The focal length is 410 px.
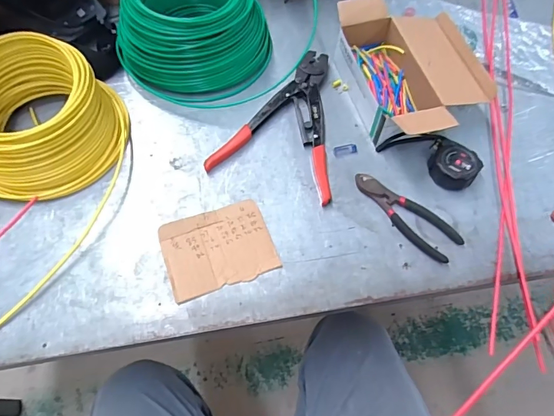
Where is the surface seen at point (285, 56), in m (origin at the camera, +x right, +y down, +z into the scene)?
(0.015, -0.249, 0.679)

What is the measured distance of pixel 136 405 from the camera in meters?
0.555

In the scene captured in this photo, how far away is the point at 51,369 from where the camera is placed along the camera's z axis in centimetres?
102.3

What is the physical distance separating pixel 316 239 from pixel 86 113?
0.344 m

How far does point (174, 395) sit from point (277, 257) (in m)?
0.265

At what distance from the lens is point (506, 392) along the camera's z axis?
0.993 metres

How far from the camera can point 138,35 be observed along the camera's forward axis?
0.610 meters

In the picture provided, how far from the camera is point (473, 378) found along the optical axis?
1.024 m

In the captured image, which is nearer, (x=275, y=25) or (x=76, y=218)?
(x=76, y=218)

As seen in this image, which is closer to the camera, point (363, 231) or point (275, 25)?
point (363, 231)

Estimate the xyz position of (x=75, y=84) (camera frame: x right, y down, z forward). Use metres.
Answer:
(-0.261, -0.160, 0.540)

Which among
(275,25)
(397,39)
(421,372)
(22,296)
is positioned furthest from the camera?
(421,372)

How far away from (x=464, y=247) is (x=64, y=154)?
0.529 meters

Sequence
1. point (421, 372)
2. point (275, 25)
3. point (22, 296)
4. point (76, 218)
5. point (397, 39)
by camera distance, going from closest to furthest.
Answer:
point (22, 296)
point (76, 218)
point (397, 39)
point (275, 25)
point (421, 372)

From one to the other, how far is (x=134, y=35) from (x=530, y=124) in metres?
0.604

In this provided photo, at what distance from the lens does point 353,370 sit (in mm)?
573

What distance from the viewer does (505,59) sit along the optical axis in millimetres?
671

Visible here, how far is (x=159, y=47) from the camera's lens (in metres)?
0.617

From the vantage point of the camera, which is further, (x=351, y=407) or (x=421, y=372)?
(x=421, y=372)

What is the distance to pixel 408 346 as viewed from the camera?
1069 millimetres

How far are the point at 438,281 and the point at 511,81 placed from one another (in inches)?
14.40

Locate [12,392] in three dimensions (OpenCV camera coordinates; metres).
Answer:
(-0.654, 0.456, 1.031)

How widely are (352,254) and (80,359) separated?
817 millimetres
